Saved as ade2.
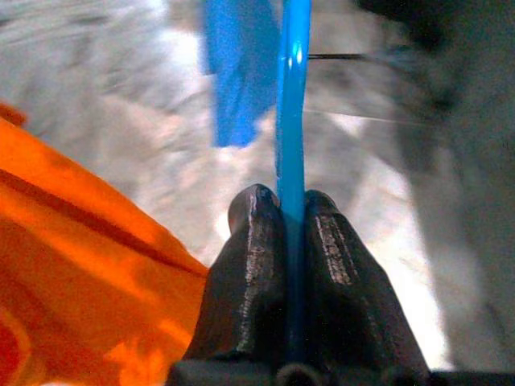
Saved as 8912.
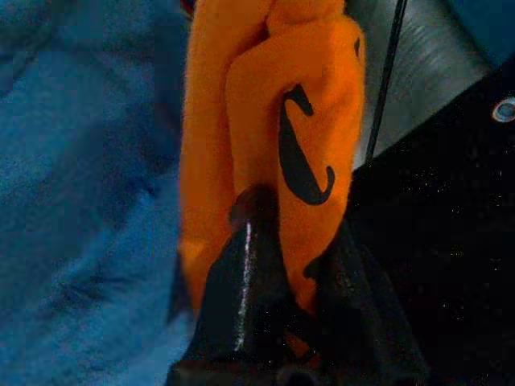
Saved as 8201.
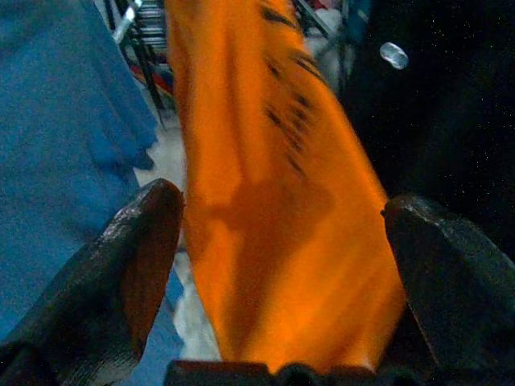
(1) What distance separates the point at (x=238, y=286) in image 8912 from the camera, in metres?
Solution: 0.060 m.
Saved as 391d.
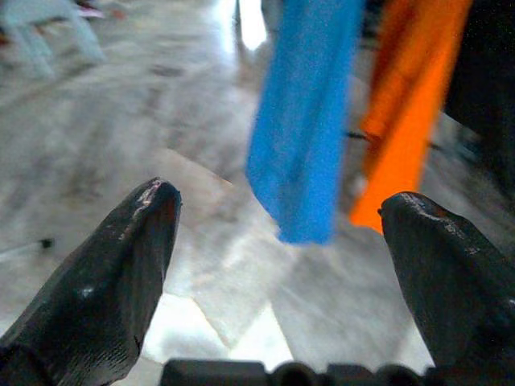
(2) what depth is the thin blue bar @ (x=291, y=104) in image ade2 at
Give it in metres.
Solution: 0.093 m.
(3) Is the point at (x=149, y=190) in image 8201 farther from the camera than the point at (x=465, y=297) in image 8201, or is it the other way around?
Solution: The point at (x=149, y=190) in image 8201.
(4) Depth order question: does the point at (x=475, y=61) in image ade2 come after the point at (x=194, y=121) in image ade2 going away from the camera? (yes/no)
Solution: No.
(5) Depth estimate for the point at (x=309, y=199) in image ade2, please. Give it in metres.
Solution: 0.084 m.
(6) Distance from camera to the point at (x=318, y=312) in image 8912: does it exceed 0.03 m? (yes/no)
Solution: Yes.
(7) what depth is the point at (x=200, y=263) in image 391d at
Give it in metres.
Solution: 0.876 m.
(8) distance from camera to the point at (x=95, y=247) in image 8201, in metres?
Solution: 0.068 m.
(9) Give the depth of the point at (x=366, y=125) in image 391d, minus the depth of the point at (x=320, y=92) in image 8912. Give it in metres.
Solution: 0.486 m.
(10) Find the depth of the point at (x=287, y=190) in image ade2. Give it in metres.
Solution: 0.084 m.
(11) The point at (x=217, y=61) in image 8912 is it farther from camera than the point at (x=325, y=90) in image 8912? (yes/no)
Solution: Yes.
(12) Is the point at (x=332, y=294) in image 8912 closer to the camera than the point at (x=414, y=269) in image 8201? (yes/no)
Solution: Yes.
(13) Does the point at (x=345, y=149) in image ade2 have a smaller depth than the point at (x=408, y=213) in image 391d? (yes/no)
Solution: No.
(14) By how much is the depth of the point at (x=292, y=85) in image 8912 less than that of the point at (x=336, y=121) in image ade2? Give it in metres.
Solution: 0.948 m.
